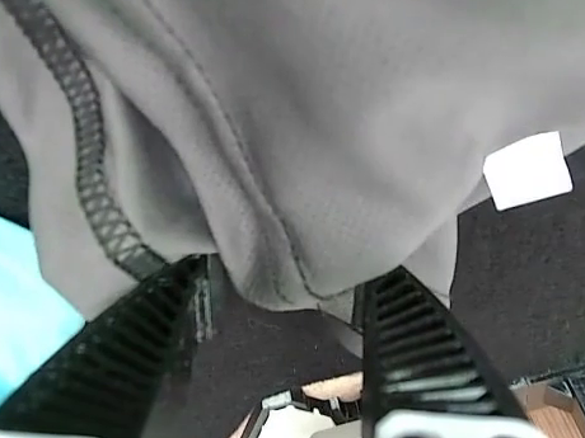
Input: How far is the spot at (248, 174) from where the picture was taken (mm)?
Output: Around 123 millimetres.
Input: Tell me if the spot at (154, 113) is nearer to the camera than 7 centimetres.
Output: No.
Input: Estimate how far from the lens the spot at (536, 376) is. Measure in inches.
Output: Around 8.2 inches.
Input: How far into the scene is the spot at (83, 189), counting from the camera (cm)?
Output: Around 12.4 centimetres.
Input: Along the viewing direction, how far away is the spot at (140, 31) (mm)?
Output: Around 107 millimetres.
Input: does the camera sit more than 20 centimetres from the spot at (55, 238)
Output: No.
